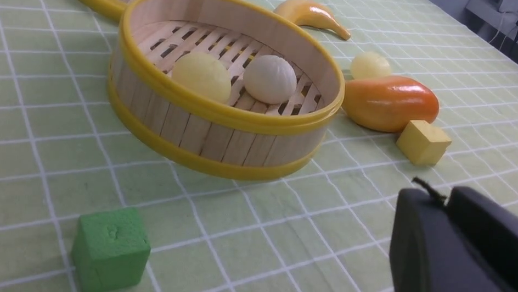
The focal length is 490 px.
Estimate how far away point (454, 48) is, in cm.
88.9
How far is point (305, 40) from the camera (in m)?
0.53
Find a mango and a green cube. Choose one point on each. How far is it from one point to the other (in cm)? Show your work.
Mango: pixel (388, 101), depth: about 52.1 cm
Green cube: pixel (112, 246), depth: about 28.6 cm
Offset across the image: about 24.0 cm
Depth offset = 52.1 - 28.6 = 23.5 cm
Distance = sqrt(offset across the image^2 + depth offset^2) = sqrt(24.0^2 + 23.5^2) = 33.6 cm
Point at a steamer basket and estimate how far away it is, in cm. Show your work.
Location: (244, 139)
Edge pixels: (119, 42), (325, 130)
Apparent span = sqrt((325 - 119)^2 + (130 - 42)^2) = 224 px
Actual span: about 18.9 cm
Distance from the camera = focal length * actual span / apparent span = 490 * 18.9 / 224 = 41.3 cm
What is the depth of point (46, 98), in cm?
41.0
